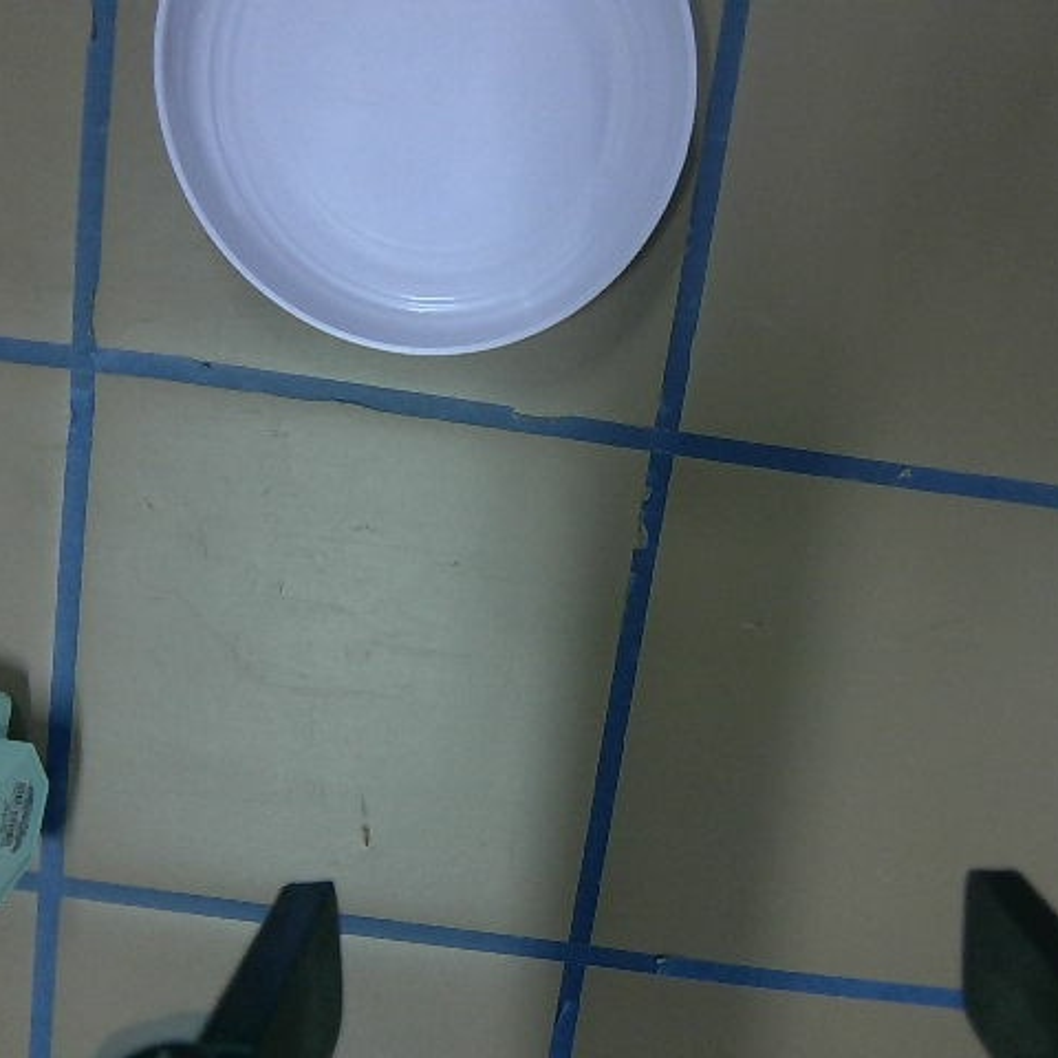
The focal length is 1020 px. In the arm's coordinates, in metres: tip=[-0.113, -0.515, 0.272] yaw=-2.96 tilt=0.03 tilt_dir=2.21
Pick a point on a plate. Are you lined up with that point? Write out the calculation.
Plate: at (430, 175)
Spot straight below the gripper: (589, 573)
Offset right in the picture ≈ -0.059 m
Offset up in the picture ≈ 0.163 m
Picture right, in the arm's axes = (cos(yaw), sin(yaw)) = (cos(-2.96), sin(-2.96)) = (-0.984, -0.181)
Picture up, in the arm's axes = (-sin(yaw), cos(yaw)) = (0.181, -0.984)
Move = offset right · picture right + offset up · picture up = -0.059 · (-0.984, -0.181) + 0.163 · (0.181, -0.984) = (0.088, -0.150) m
New position = tip + move = (-0.113, -0.515) + (0.088, -0.150) = (-0.025, -0.665) m
Length of the move = √(0.088² + (-0.150)²) = 0.174 m
Lined up (within 0.02 m)? 0.174 ≥ 0.02, so no
